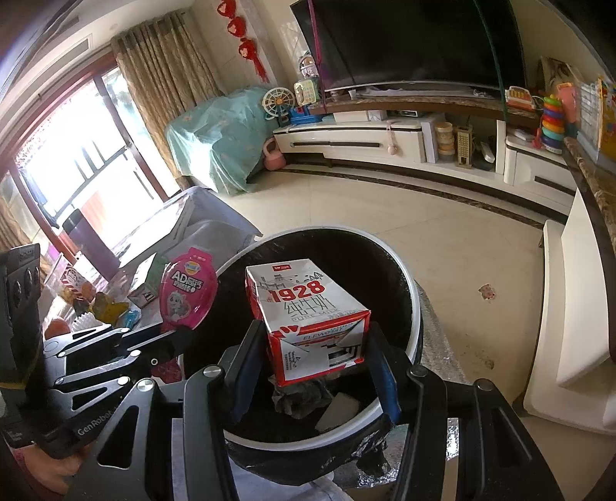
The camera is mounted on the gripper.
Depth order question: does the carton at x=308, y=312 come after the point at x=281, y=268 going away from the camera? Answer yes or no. no
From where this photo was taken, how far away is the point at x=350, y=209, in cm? 104.7 cm
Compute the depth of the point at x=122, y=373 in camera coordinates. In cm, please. 10.3 cm
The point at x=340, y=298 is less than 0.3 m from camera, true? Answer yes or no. yes
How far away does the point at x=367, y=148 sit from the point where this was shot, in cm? 108.4 cm
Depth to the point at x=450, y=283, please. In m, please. 0.634 m
